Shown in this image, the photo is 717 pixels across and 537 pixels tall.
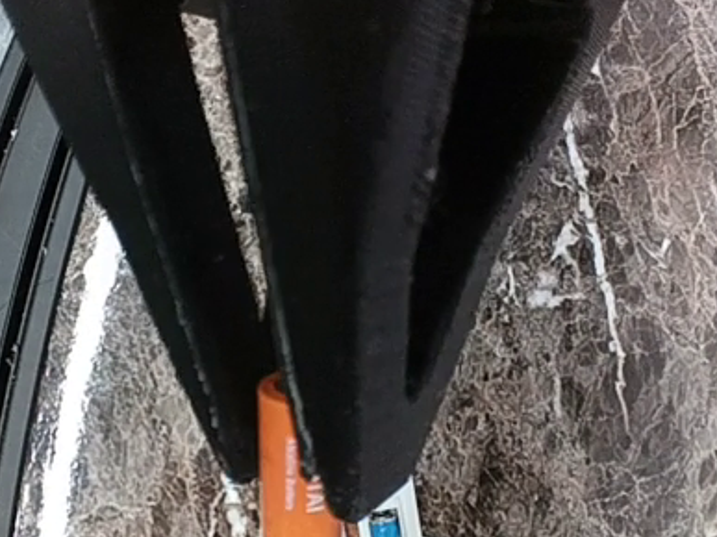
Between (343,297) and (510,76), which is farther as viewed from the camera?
(510,76)

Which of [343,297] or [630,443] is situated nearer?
[343,297]

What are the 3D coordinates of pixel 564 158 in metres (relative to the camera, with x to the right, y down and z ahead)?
(0.095, -0.050, 0.280)

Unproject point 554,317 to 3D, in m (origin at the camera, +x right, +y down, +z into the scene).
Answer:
(0.083, 0.020, 0.261)

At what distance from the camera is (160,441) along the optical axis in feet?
0.73

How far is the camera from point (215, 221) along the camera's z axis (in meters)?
0.06

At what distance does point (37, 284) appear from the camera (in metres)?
0.23

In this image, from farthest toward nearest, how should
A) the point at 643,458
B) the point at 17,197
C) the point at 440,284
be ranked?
1. the point at 643,458
2. the point at 17,197
3. the point at 440,284

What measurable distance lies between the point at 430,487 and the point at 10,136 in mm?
230

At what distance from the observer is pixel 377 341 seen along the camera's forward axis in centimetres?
5.5

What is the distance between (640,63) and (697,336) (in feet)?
0.47

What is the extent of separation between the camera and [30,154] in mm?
237

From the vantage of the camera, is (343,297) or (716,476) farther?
(716,476)

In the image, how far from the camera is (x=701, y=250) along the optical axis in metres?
0.28

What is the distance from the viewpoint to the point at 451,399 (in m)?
0.24

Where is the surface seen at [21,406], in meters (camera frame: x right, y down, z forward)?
(-0.128, 0.053, 0.215)

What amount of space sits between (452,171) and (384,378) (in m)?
0.03

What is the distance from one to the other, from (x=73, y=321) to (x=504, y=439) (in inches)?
6.95

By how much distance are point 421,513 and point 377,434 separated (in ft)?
0.61

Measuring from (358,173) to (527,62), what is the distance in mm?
42

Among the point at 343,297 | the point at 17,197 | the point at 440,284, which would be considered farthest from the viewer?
the point at 17,197

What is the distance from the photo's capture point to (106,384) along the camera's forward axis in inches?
8.78

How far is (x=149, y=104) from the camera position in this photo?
0.178 feet
